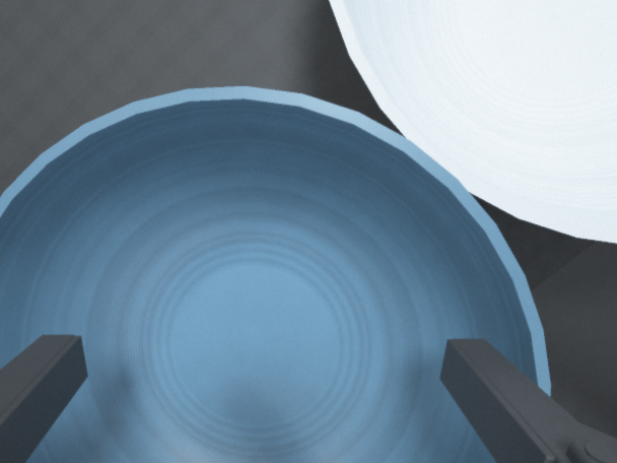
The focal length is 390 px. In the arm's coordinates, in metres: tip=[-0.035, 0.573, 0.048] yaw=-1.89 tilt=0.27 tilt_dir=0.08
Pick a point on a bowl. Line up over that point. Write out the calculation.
Bowl: at (246, 328)
Going straight down, the gripper lands at: (279, 316)
Gap right in the picture: about -0.013 m
Gap up in the picture: about -0.005 m
Picture right, in the arm's axes = (cos(yaw), sin(yaw)) = (cos(-1.89), sin(-1.89)) = (-0.314, -0.949)
Picture up, in the arm's axes = (-sin(yaw), cos(yaw)) = (0.949, -0.314)
Move = gap right * picture right + gap up * picture up = -0.013 * (-0.314, -0.949) + (-0.005) * (0.949, -0.314) = (-0.001, 0.014) m
Goal = tip + move = (-0.035, 0.573) + (-0.001, 0.014) = (-0.036, 0.587) m
Distance to move = sqrt((-0.001)^2 + 0.014^2) = 0.014 m
Already lined up (within 0.02 m)? 0.014 < 0.02, so yes
